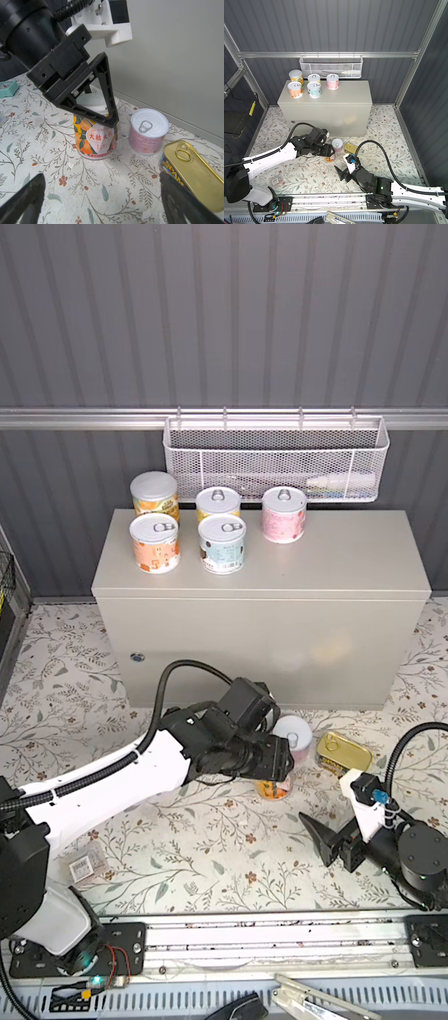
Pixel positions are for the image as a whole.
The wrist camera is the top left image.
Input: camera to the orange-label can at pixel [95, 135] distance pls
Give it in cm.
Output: 16.2 cm
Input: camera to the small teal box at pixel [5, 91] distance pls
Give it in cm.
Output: 44.8 cm
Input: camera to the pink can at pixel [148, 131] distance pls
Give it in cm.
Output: 24.1 cm
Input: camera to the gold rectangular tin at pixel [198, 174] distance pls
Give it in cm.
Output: 19.4 cm
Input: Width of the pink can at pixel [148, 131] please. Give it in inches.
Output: 2.6 in
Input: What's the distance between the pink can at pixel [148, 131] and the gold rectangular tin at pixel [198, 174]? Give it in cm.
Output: 9.4 cm
